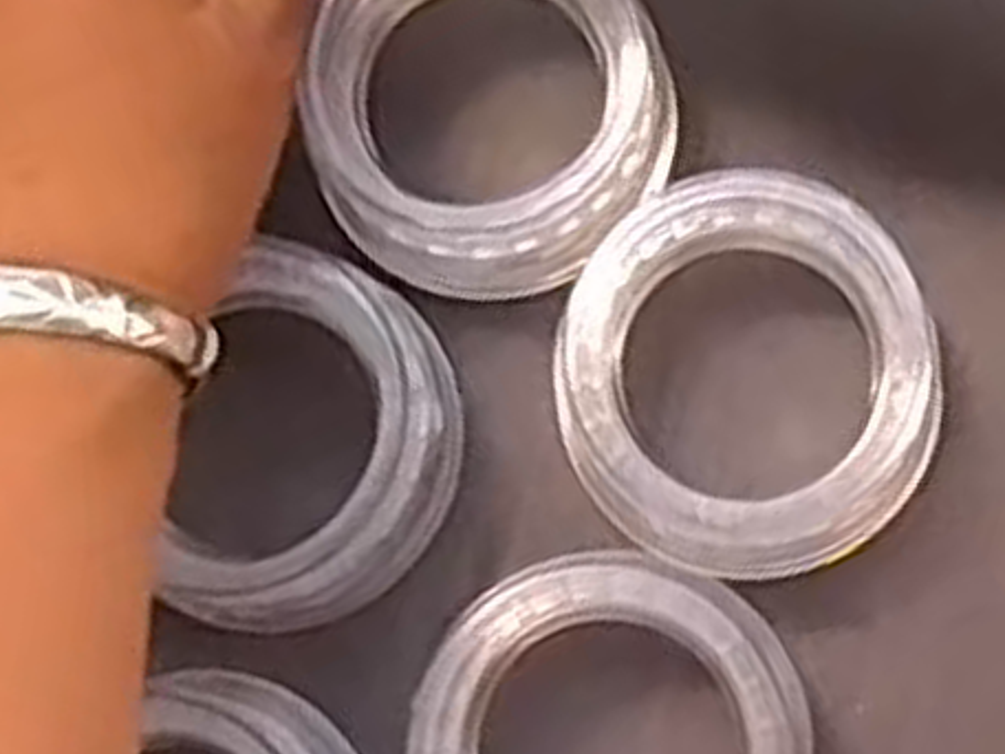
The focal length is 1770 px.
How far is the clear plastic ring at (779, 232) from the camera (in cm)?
31.2
